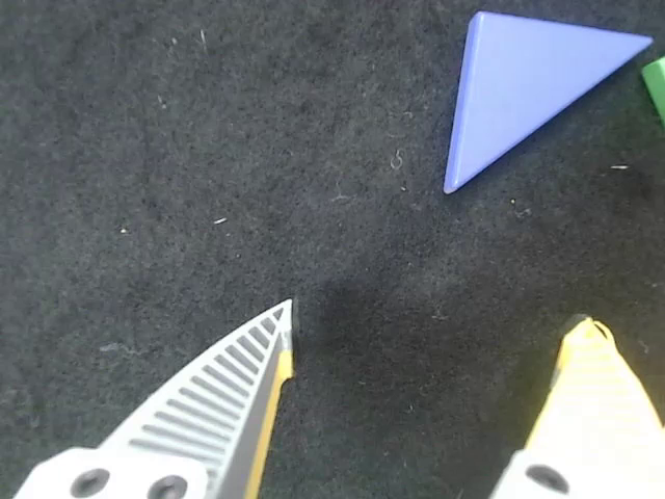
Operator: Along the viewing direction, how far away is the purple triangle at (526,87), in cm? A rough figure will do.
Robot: Roughly 13 centimeters.
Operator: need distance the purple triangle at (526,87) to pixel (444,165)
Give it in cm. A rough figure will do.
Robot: Roughly 3 centimeters.
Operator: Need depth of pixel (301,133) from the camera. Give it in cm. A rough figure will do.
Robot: Roughly 13 centimeters.
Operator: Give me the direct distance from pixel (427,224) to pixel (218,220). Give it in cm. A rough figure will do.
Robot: Roughly 6 centimeters.
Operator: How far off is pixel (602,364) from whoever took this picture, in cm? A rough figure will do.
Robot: Roughly 11 centimeters.
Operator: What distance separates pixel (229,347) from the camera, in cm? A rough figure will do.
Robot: Roughly 11 centimeters.
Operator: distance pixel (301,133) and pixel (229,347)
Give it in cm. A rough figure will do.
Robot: Roughly 6 centimeters.
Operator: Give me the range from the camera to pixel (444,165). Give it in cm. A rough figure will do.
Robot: Roughly 13 centimeters.
